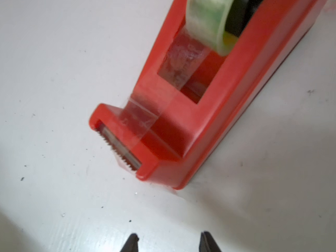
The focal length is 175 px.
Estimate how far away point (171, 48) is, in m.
0.102
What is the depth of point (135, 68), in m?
0.165
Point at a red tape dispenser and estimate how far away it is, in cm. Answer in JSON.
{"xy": [199, 107], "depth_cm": 9.5}
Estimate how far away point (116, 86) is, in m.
0.168
